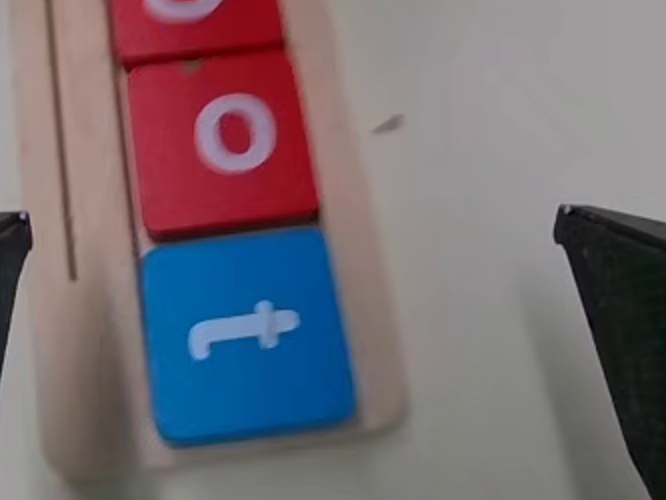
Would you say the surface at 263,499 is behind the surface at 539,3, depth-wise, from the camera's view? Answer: no
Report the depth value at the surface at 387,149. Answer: From the lens, the surface at 387,149 is about 13.5cm away.
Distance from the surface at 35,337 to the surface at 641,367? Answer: The straight-line distance between the surface at 641,367 and the surface at 35,337 is 8.3cm.
